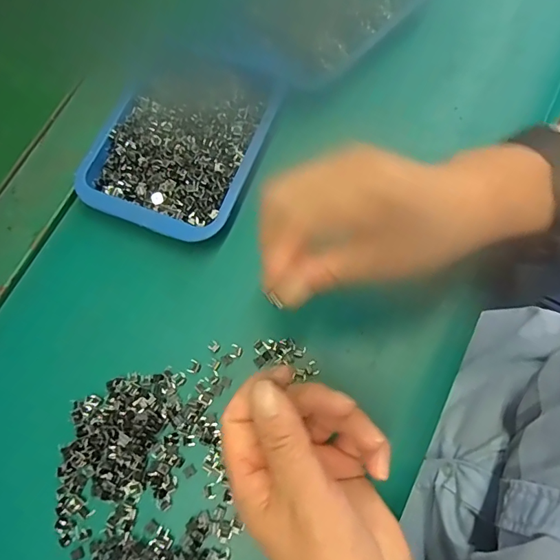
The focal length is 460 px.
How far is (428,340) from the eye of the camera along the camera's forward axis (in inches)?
11.98

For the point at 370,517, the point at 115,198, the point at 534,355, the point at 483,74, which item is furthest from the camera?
the point at 534,355

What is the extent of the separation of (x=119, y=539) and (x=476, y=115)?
0.38 meters

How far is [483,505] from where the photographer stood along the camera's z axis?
0.34 metres

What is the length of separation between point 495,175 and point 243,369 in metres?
0.19

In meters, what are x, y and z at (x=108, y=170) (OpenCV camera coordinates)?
(-0.126, -0.080, 0.336)

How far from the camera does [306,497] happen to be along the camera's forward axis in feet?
0.66

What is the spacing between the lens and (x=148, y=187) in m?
0.32

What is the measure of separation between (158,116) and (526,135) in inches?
9.67

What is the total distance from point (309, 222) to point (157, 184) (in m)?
0.16

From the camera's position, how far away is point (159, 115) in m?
0.34

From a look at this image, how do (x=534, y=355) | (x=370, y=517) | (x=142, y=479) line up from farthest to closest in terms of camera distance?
(x=534, y=355)
(x=142, y=479)
(x=370, y=517)

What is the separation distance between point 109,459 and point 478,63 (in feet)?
1.30

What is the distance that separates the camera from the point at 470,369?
1.395ft

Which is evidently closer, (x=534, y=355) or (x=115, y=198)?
(x=115, y=198)

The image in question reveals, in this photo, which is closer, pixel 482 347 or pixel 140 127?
pixel 140 127

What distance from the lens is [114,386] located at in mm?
302

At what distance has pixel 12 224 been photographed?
1.113 ft

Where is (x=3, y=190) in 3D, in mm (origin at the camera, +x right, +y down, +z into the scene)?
(-212, -68, 350)

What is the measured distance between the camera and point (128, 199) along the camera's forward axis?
0.33m

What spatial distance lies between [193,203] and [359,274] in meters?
0.15

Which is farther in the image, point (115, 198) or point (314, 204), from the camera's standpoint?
point (115, 198)

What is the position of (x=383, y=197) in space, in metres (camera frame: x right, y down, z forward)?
(0.045, -0.036, 0.198)
